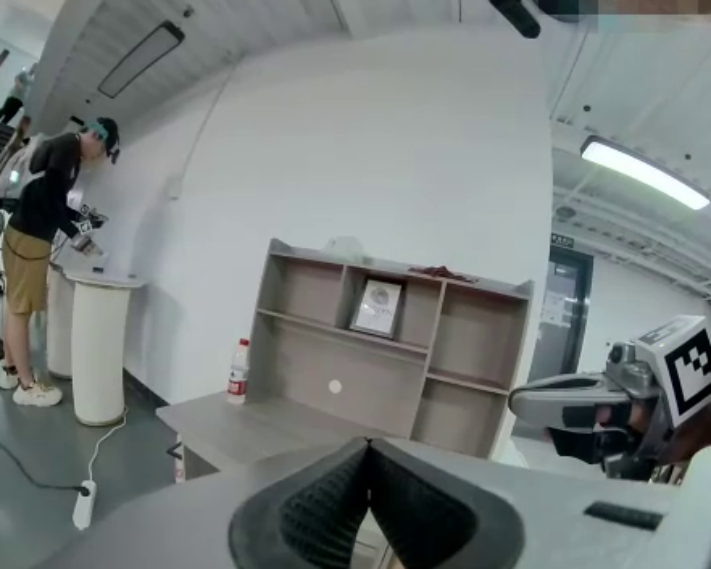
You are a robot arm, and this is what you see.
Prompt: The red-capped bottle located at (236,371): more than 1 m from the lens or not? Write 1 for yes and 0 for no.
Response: 0

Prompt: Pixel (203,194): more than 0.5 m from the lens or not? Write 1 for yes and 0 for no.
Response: 1

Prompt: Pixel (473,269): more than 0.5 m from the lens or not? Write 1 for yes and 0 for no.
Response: 1

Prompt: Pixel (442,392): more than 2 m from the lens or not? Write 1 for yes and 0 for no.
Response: 0

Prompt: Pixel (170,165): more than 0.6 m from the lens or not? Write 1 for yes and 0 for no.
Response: 1

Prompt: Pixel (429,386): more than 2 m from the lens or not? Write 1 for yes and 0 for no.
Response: 0

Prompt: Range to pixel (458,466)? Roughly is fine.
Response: About 0.07 m.

